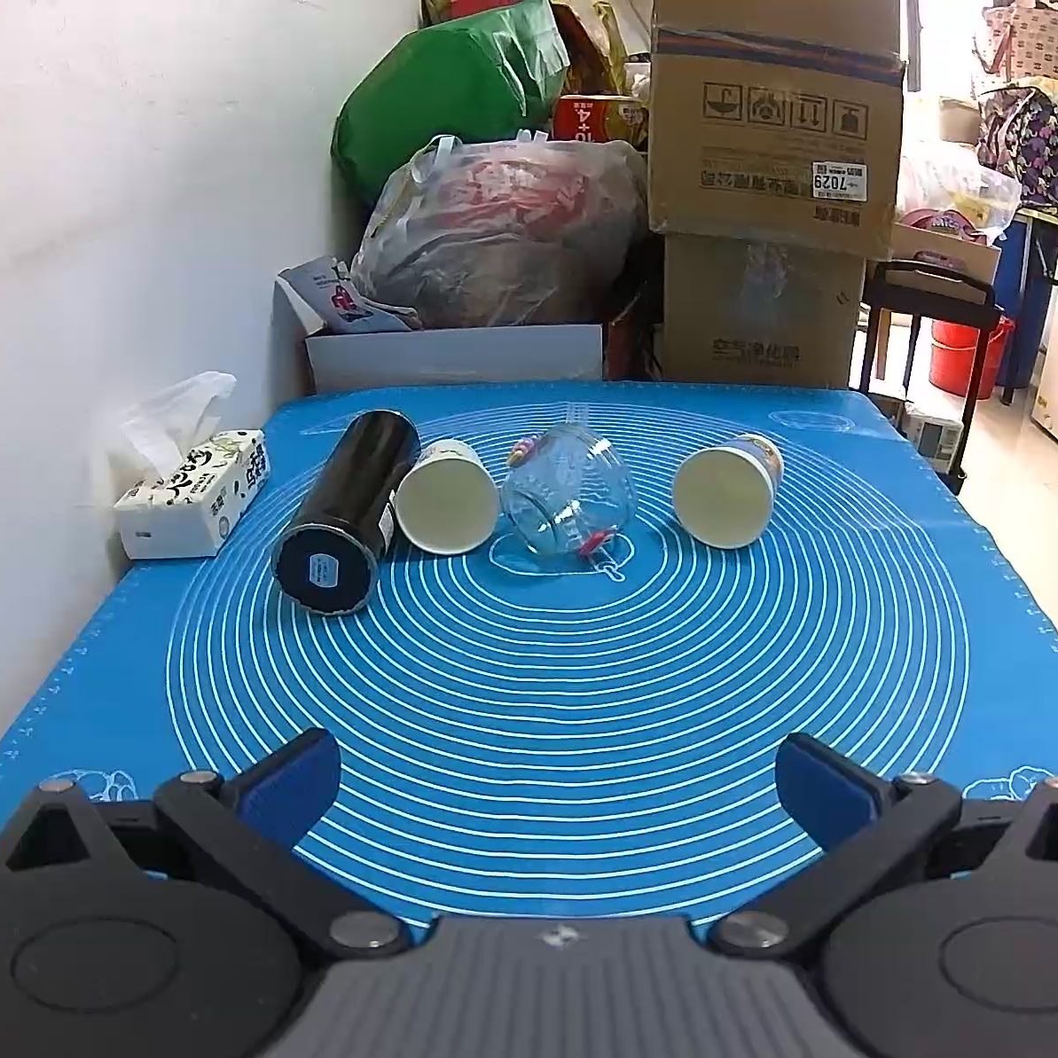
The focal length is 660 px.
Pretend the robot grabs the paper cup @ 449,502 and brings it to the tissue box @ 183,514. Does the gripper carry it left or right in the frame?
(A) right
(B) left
B
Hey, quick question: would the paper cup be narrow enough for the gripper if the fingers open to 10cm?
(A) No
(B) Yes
B
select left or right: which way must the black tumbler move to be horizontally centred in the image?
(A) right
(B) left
A
